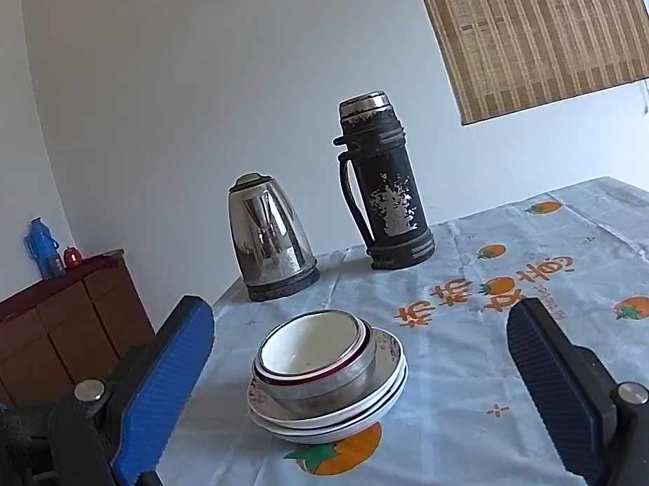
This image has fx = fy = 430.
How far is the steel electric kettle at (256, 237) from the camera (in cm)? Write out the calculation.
Real size ≈ 14.7 cm
Opposite edges: (233, 246), (300, 223)
Size in the image = √((300 - 233)² + (246 - 223)²) = 71 px
Distance = focal length · real size / size in the image = 430 · 14.7 / 71 = 89.0 cm
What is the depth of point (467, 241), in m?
0.843
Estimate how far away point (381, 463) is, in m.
0.329
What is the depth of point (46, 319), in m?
1.701
